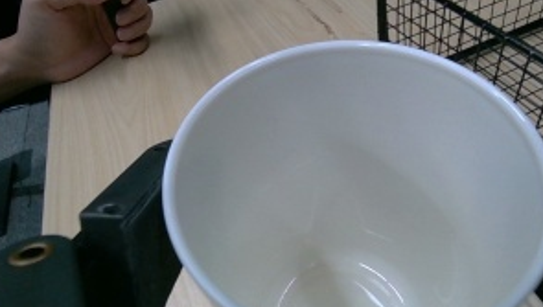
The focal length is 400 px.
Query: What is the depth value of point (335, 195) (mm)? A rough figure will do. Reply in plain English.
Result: Point (335, 195) appears at a camera distance of 111 mm.
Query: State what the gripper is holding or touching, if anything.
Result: A white cup.
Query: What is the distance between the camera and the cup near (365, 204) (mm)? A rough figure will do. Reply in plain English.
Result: The z-distance from the camera to the cup near (365, 204) is 112 mm.
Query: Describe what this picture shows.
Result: A white cup is seen from above beside a dark gripper part, with a light wooden table, a black wire mesh basket and a person's hand in the background.
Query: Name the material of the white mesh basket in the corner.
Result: The mesh basket is black, and looks like metal wire.
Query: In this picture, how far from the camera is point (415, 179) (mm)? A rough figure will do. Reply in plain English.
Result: Point (415, 179) has a depth from the camera of 97 mm.
